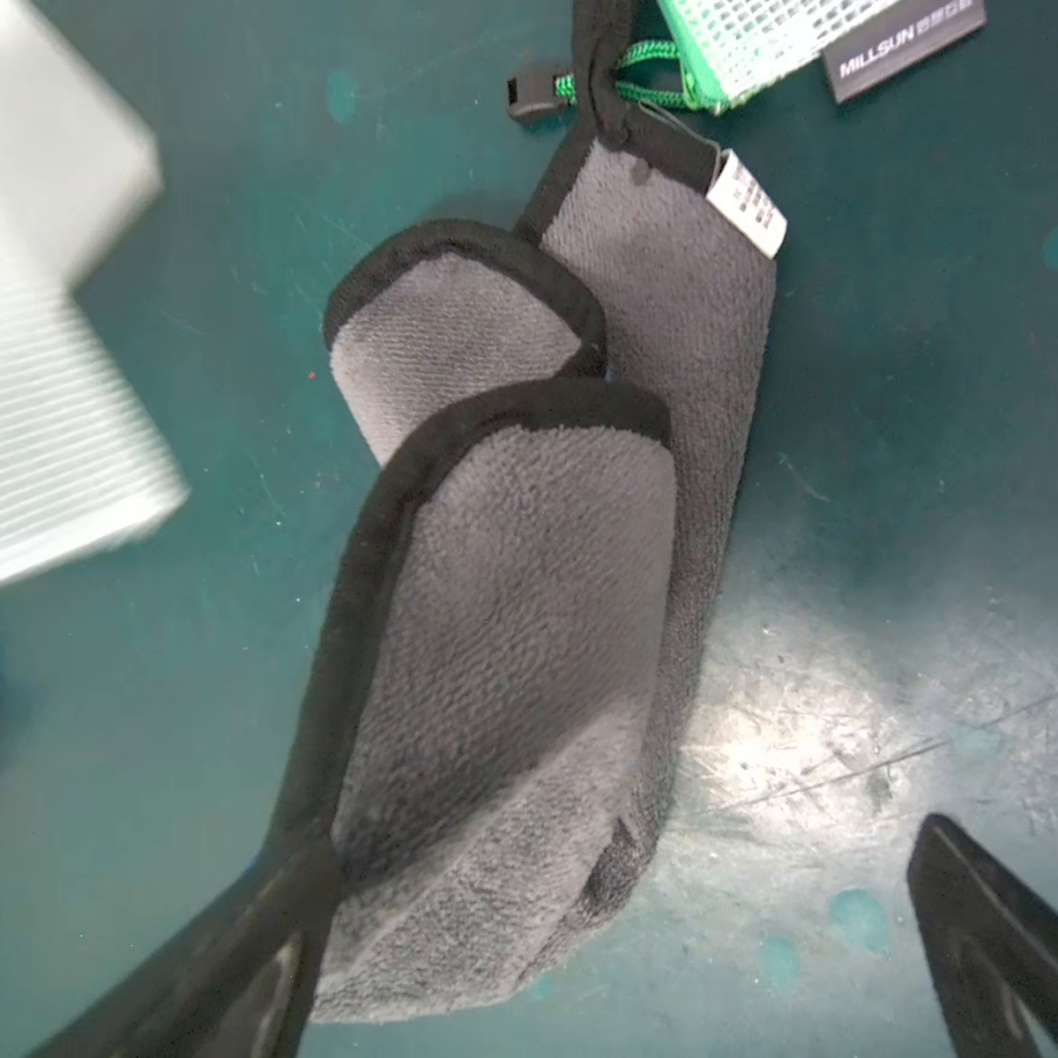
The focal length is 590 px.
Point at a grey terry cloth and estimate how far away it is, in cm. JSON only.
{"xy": [458, 314], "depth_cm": 15.1}
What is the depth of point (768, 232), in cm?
15.0
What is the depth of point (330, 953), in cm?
9.4
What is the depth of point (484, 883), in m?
0.104
